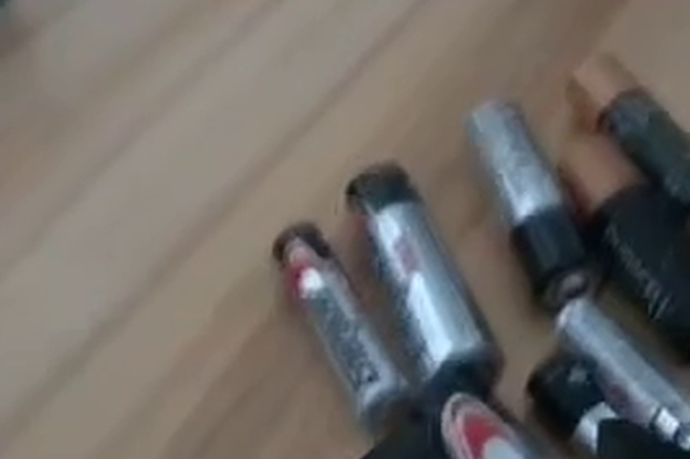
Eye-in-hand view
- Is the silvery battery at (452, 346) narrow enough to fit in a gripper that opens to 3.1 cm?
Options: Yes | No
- Yes
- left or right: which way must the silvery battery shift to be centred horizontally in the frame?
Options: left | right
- left
